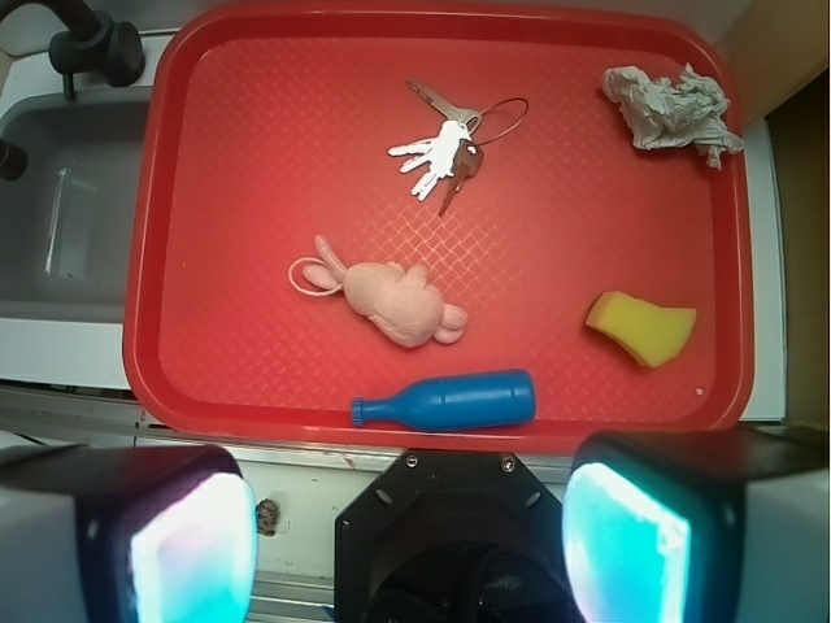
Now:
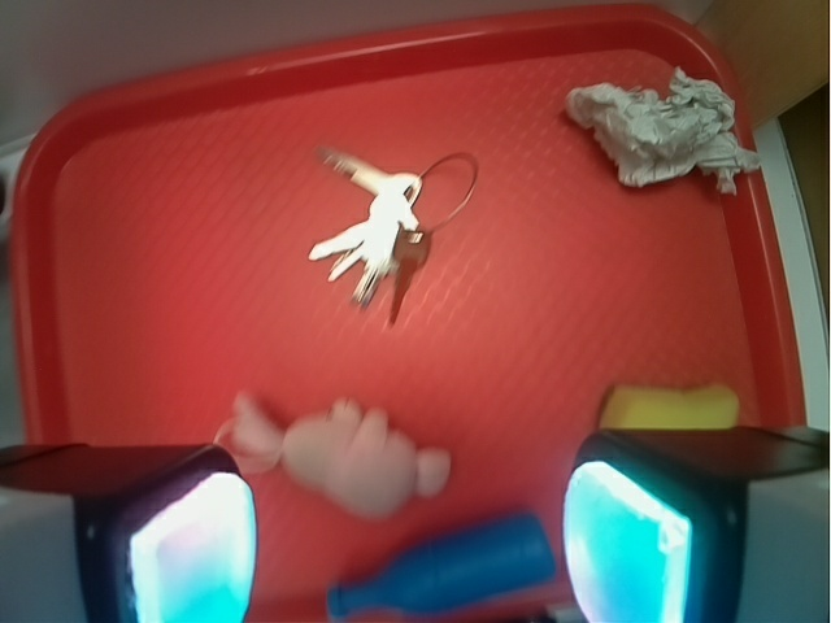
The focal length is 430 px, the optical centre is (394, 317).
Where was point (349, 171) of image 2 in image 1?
[430, 98]
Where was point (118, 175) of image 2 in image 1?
[250, 68]
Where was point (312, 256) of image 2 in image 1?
[390, 153]
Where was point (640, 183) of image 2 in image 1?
[648, 147]
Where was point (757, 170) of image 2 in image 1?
[739, 153]
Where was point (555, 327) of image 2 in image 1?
[564, 242]
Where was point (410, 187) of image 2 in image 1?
[474, 118]
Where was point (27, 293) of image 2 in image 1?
[159, 138]
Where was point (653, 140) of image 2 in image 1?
[661, 111]
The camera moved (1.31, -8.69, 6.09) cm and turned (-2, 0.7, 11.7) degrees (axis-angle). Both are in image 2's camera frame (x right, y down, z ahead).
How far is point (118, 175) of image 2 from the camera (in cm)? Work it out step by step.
Match in image 1: (250, 68)
Lens distortion: too large to triangulate
Depth by eye ≈ 23.9 cm
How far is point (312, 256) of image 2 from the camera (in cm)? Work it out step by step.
Match in image 1: (390, 153)
Lens distortion: small
With the camera's turn undone = (390, 153) rotated by (2, -0.7, -11.7) degrees = (349, 140)
Disparity in y = 140 - 256 = -116 px
Pixels from centre = 140 - 317 = -177 px
Depth = (focal length * move down - pixels from centre * move ahead) / disparity = (430 * (-8.69) - (-177) * 6.09) / (-116) = (-3736.7 - (-1077.93)) / (-116) = -2658.77 / (-116) = 22.9 cm
